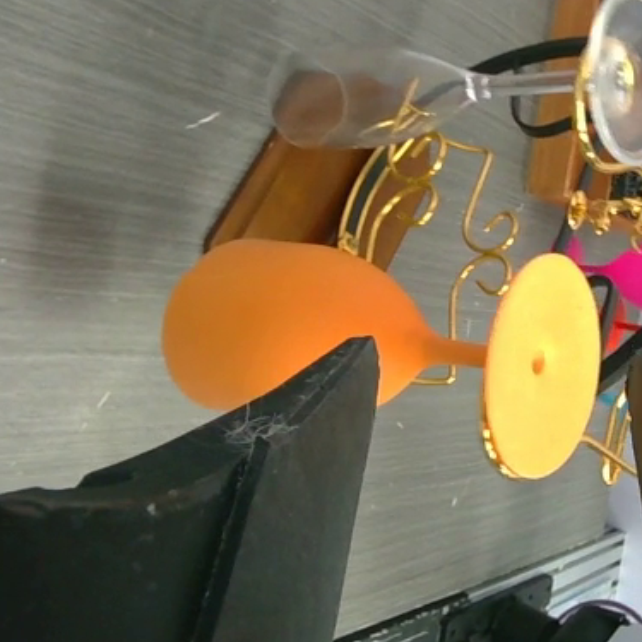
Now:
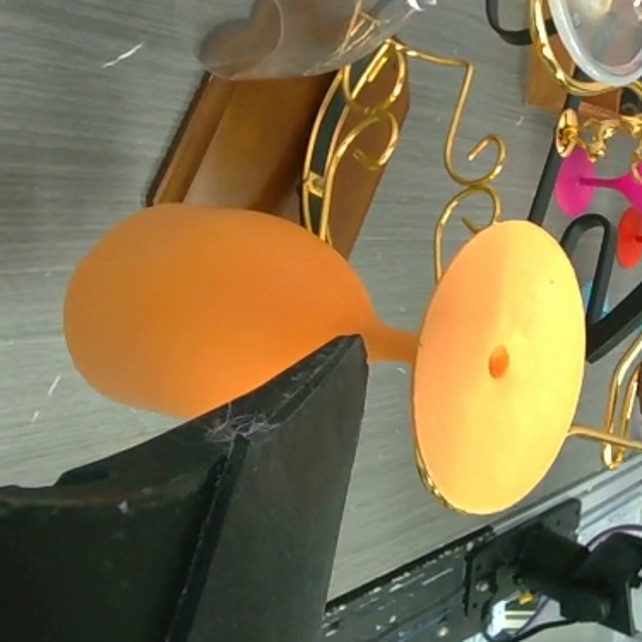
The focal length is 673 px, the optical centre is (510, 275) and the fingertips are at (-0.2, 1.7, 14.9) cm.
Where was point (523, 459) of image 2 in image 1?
[555, 439]
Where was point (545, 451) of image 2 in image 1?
[570, 438]
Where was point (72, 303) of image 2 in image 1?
[173, 313]
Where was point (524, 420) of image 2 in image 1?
[554, 412]
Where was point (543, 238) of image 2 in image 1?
[575, 272]
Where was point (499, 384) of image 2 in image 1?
[538, 379]
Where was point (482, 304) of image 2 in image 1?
[532, 314]
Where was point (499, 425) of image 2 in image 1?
[538, 410]
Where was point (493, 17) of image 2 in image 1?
[517, 114]
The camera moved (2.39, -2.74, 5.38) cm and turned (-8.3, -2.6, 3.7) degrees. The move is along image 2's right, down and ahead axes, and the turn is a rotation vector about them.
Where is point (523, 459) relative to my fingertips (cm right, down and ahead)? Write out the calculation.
Same point in image 1: (555, 439)
Lens distortion: small
Without the rotation = (555, 439) rotated by (8.3, 2.6, -3.7) degrees = (592, 335)
Parallax in y = 335 - 459 = -124 px
Pixels from centre = 335 - 275 = 60 px
Depth = (focal length * move down - pixels from centre * move ahead) / parallax = (673 * (-2.74) - 60 * 5.38) / (-124) = (-1844.02 - 322.8) / (-124) = -2166.82 / (-124) = 17.5 cm
Right of the camera = (x - centre x) * depth / focal length = (523 - 510) * 17.5 / 673 = 0.3 cm
Down from the camera = (y - centre y) * depth / focal length = (459 - 275) * 17.5 / 673 = 4.8 cm
Offset = (right, down, depth) - fingertips = (0.3, 4.8, 17.5) - (-0.2, 1.7, 14.9) = (0.5, 3.1, 2.6) cm
Between the fingers? no
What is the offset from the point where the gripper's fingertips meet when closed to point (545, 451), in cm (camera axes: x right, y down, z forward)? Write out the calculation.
Same point in image 1: (570, 438)
Lens distortion: small
Without the rotation = (570, 438) rotated by (8.3, 2.6, -3.7) degrees = (606, 333)
Parallax in y = 333 - 451 = -118 px
Pixels from centre = 333 - 275 = 58 px
Depth = (focal length * move down - pixels from centre * move ahead) / parallax = (673 * (-2.74) - 58 * 5.38) / (-118) = (-1844.02 - 312.04) / (-118) = -2156.06 / (-118) = 18.3 cm
Right of the camera = (x - centre x) * depth / focal length = (545 - 510) * 18.3 / 673 = 1.0 cm
Down from the camera = (y - centre y) * depth / focal length = (451 - 275) * 18.3 / 673 = 4.8 cm
Offset = (right, down, depth) - fingertips = (1.0, 4.8, 18.3) - (-0.2, 1.7, 14.9) = (1.2, 3.1, 3.4) cm
Between the fingers? no
